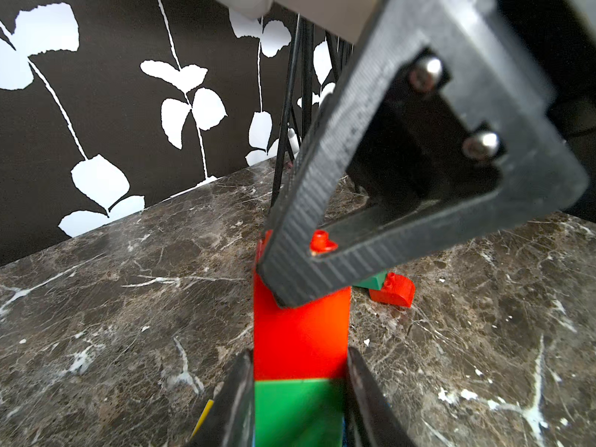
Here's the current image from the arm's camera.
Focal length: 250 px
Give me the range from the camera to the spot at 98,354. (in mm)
277 mm
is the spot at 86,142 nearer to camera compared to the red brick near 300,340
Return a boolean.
False
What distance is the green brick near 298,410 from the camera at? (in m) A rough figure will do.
0.09 m
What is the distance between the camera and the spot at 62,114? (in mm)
377 mm
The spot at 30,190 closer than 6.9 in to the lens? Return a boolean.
False
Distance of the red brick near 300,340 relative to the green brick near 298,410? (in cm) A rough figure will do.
2 cm
